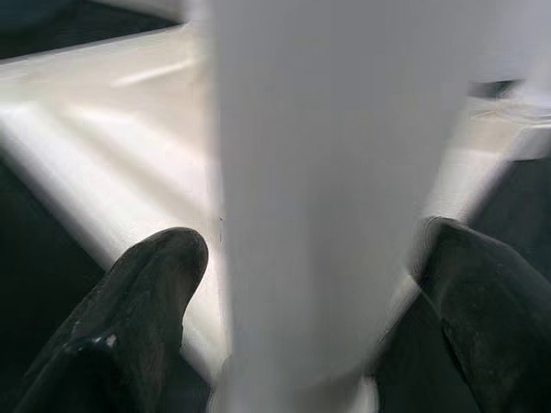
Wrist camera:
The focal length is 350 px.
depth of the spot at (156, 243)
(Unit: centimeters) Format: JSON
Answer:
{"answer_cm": 8.2}
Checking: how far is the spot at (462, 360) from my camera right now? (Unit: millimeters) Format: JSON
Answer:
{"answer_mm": 72}
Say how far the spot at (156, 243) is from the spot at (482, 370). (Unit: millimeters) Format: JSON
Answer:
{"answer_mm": 74}
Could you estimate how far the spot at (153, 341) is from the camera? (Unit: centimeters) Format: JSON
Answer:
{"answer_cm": 6.8}
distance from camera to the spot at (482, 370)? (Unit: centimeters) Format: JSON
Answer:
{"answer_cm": 6.8}
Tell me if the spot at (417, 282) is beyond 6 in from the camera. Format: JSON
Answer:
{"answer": false}
